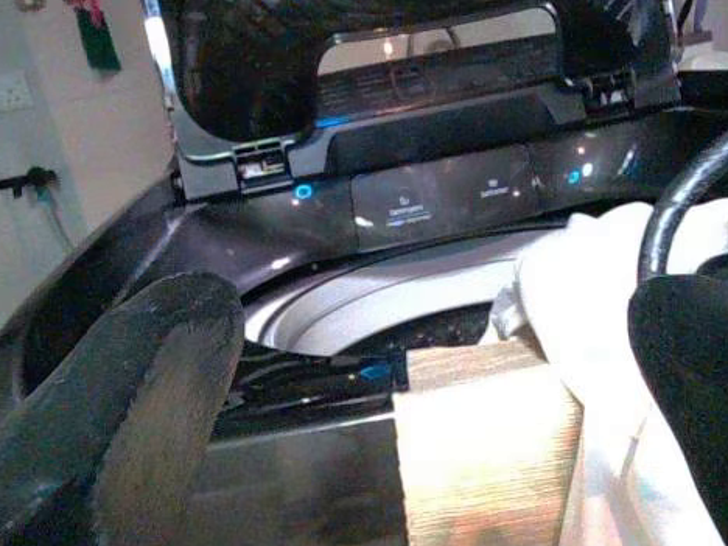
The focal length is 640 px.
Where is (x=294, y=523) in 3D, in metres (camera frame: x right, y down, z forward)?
(-0.022, 0.082, 0.210)

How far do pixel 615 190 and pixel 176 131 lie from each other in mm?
405

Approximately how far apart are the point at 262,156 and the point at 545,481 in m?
0.417

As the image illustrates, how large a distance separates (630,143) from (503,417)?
1.524 feet

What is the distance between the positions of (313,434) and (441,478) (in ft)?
0.142

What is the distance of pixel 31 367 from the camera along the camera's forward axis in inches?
9.57

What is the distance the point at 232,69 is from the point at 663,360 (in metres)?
0.480

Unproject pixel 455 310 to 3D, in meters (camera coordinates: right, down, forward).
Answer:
(0.104, 0.042, 0.710)

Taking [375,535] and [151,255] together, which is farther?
[151,255]

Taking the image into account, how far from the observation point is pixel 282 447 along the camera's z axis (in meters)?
0.207

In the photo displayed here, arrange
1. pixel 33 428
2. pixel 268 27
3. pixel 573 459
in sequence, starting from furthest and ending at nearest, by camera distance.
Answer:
pixel 268 27 > pixel 573 459 > pixel 33 428

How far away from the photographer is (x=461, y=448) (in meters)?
0.202

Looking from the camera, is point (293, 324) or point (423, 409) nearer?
point (423, 409)

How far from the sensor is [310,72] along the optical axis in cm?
51.2

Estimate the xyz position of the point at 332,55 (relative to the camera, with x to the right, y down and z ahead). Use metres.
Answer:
(-0.027, -0.187, 0.529)

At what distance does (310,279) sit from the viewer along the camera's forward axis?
0.605m

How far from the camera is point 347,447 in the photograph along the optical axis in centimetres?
20.6

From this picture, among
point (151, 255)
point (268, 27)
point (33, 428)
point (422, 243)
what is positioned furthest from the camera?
point (422, 243)

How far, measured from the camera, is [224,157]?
1.795 feet

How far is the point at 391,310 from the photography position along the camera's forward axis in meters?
0.675

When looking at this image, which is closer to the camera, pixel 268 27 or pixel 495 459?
pixel 495 459

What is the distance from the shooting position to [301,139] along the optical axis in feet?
1.821

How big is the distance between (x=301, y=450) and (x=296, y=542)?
32mm
